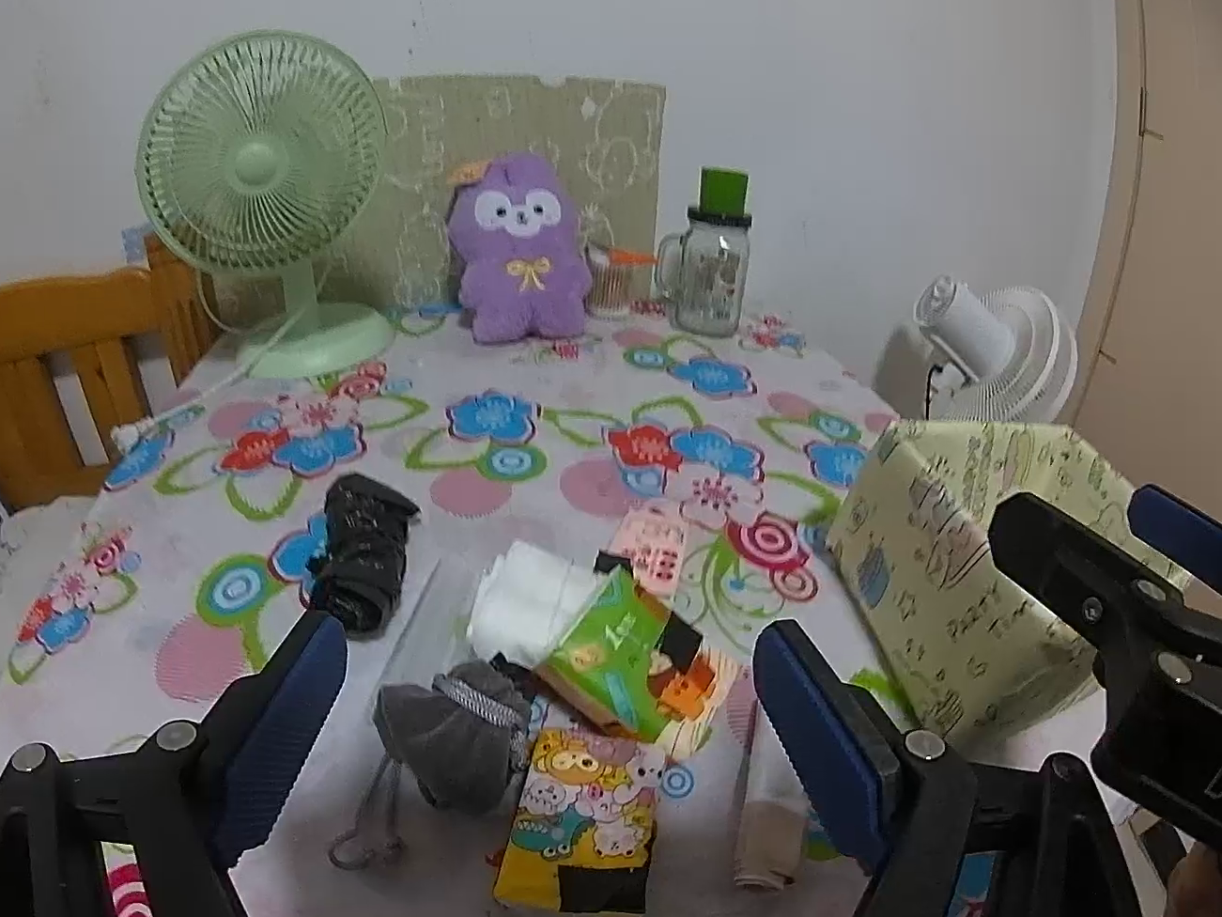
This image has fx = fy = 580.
**Width of the purple plush toy at column 517, row 226 please.**
About 12.2 cm.

**The green desk fan at column 260, row 149 is how far from the camera?**
35.4 cm, roughly.

**depth of the purple plush toy at column 517, row 226**
55.4 cm.

